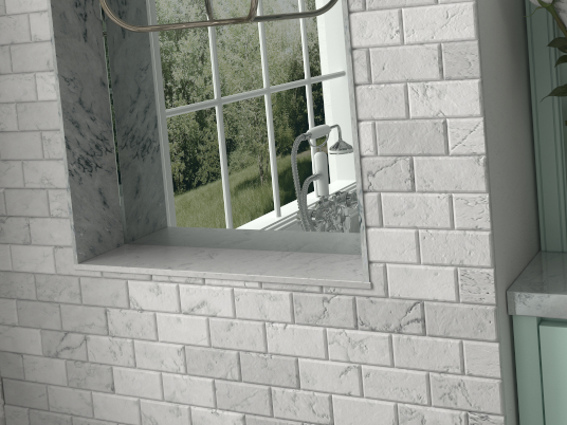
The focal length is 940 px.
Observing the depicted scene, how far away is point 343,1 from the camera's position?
66.9 inches

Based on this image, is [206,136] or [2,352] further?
[2,352]

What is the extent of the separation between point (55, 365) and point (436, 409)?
0.91 m

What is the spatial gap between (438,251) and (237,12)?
68cm

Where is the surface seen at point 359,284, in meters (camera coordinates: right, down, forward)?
(0.14, 0.13, 1.81)

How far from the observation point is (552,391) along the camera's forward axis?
5.84 feet

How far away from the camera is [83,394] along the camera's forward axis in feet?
7.18

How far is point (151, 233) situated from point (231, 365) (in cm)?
42

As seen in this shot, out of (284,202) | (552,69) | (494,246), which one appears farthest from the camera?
(284,202)

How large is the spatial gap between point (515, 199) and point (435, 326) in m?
0.30

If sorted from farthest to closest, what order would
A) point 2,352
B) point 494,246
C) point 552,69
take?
point 2,352
point 552,69
point 494,246

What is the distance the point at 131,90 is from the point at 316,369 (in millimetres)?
775

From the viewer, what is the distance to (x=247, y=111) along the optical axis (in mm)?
2049

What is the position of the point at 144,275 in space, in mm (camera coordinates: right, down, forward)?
(-301, 135, 2037)

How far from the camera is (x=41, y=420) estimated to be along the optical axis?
2266 millimetres

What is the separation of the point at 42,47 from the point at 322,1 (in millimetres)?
631

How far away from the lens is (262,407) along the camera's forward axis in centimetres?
197

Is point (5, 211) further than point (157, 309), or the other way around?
point (5, 211)

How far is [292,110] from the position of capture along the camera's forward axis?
6.56 ft

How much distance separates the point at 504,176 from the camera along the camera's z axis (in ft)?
5.80

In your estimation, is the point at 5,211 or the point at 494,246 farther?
the point at 5,211

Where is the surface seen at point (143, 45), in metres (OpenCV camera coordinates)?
(-0.32, -0.38, 2.13)

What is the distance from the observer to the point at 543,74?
1.93 meters
